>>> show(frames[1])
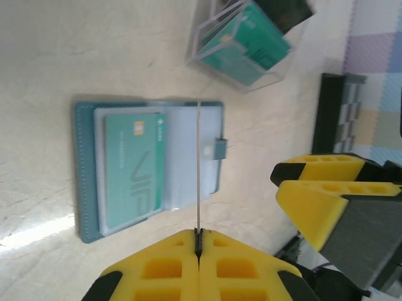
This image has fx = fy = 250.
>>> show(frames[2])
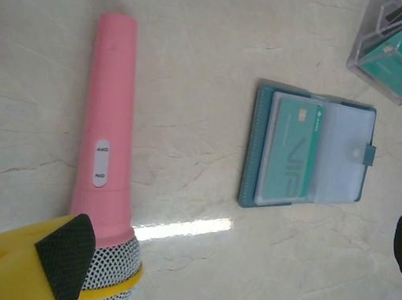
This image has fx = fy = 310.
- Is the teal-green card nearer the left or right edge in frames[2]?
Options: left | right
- right
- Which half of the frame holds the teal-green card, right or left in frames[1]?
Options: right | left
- left
